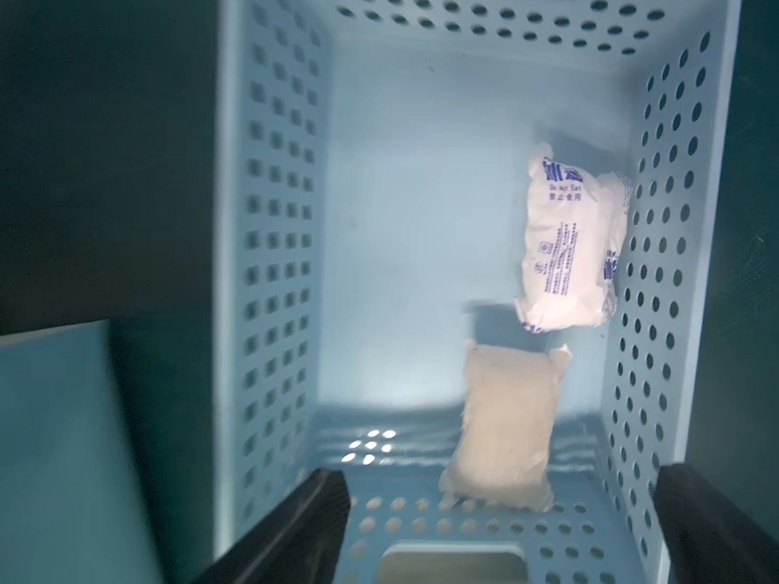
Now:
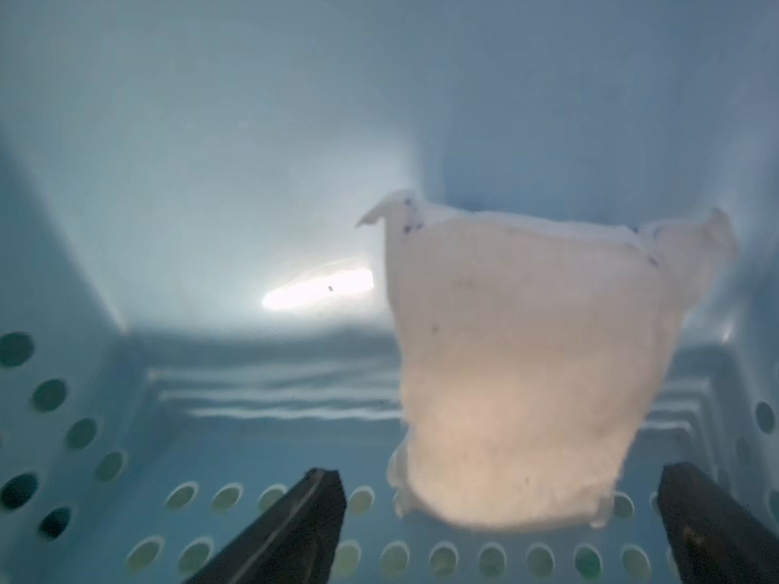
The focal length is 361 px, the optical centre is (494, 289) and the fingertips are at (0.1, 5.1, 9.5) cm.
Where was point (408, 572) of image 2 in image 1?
[450, 531]
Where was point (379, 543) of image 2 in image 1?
[434, 521]
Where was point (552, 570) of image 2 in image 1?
[523, 531]
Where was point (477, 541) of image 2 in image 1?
[486, 517]
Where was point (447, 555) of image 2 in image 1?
[470, 525]
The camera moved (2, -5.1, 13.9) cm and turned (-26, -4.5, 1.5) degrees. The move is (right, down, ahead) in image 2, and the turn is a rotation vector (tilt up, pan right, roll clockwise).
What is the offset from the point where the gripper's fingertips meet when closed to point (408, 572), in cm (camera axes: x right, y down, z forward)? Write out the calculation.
In image 1: (450, 531)
Lens distortion: small
With the camera's turn undone = (450, 531) rotated by (26, 4.5, -1.5) degrees = (487, 339)
Shift in y = 339 − 572 = -233 px
Pixels from centre = 339 − 289 = 50 px
Depth = (focal length × move down − pixels from centre × move ahead) ÷ shift = (361 × (-5.1) − 50 × 13.9) ÷ (-233) = (-1841.1 − 695) ÷ (-233) = -2536.1 ÷ (-233) = 10.9 cm
Right of the camera ≈ -2.6 cm
Down from the camera ≈ 8.0 cm
From the fingertips = (right, down, depth) − fingertips = (-2.6, 8.0, 10.9) − (0.1, 5.1, 9.5) = (-2.7, 2.9, 1.4) cm
Between the fingers? no
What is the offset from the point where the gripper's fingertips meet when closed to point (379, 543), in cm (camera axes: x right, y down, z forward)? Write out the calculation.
In image 1: (434, 521)
Lens distortion: small
With the camera's turn undone = (434, 521) rotated by (26, 4.5, -1.5) degrees = (473, 331)
Shift in y = 331 − 543 = -212 px
Pixels from centre = 331 − 289 = 42 px
Depth = (focal length × move down − pixels from centre × move ahead) ÷ shift = (361 × (-5.1) − 42 × 13.9) ÷ (-212) = (-1841.1 − 583.8) ÷ (-212) = -2424.9 ÷ (-212) = 11.4 cm
Right of the camera ≈ -3.6 cm
Down from the camera ≈ 7.5 cm
From the fingertips = (right, down, depth) − fingertips = (-3.6, 7.5, 11.4) − (0.1, 5.1, 9.5) = (-3.7, 2.4, 1.9) cm
Between the fingers? no
